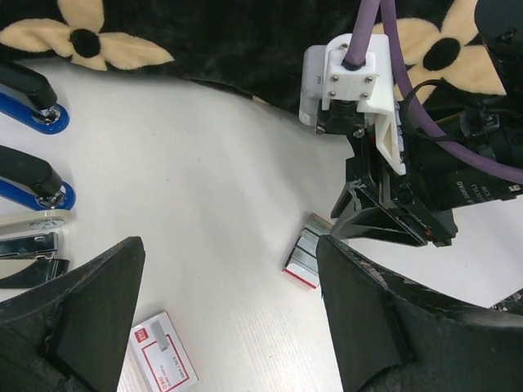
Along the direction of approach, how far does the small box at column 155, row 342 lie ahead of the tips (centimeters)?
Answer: 1.9 cm more.
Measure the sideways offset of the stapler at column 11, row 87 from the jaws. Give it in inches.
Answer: Probably 8.0 in to the left.
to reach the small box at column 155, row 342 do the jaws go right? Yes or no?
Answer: no
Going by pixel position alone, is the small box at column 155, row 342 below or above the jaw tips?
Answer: The small box at column 155, row 342 appears below the jaw tips in the shot.
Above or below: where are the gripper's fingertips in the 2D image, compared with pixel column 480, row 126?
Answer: The gripper's fingertips appear below pixel column 480, row 126 in the 2D image.
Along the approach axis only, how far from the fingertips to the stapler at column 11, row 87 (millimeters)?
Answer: Roughly 205 mm.
